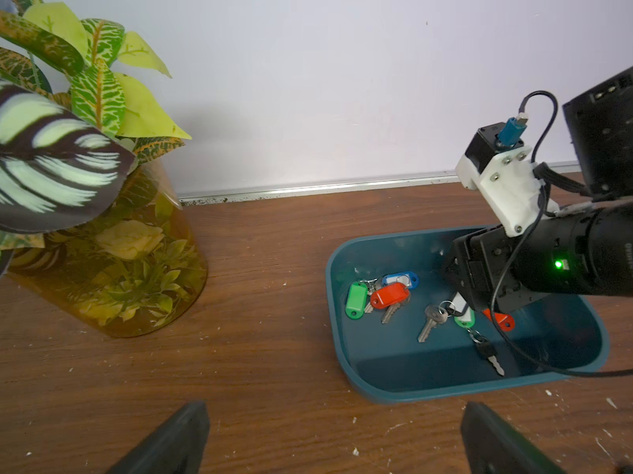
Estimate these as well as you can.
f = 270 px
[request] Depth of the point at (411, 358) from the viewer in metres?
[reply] The camera is 0.277 m from the point at (411, 358).
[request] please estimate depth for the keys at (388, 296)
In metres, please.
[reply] The keys at (388, 296) sits about 0.316 m away.
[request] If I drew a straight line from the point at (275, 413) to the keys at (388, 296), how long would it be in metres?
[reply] 0.171 m or so.
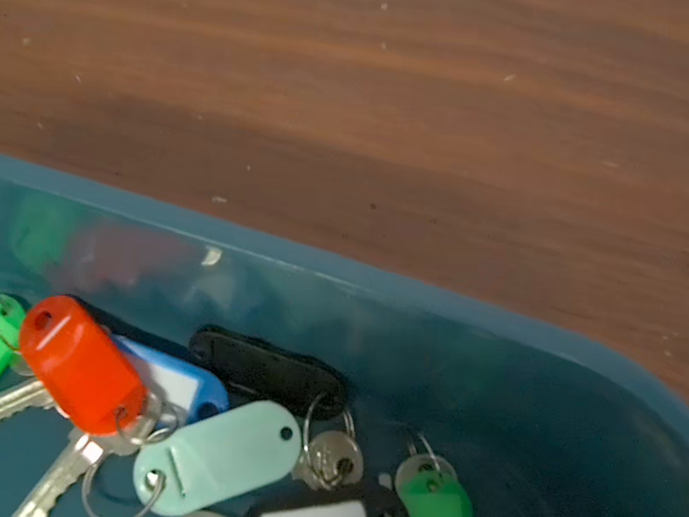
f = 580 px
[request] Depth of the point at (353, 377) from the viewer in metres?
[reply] The camera is 0.173 m from the point at (353, 377).
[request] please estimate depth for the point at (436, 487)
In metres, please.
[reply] The point at (436, 487) sits about 0.172 m away.
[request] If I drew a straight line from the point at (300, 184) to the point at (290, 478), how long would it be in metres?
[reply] 0.104 m or so.
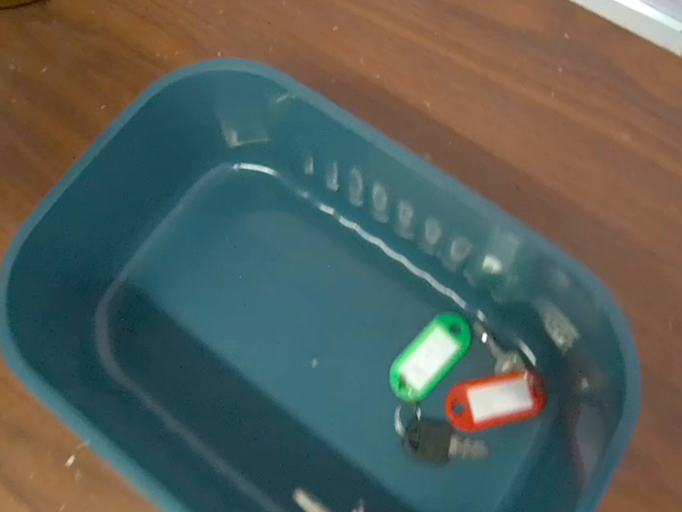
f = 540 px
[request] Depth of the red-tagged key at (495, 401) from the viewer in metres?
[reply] The camera is 0.265 m from the red-tagged key at (495, 401).
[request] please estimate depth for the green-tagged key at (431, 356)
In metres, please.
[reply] The green-tagged key at (431, 356) sits about 0.272 m away.
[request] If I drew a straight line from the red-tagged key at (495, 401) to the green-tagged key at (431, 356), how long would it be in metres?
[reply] 0.037 m or so.
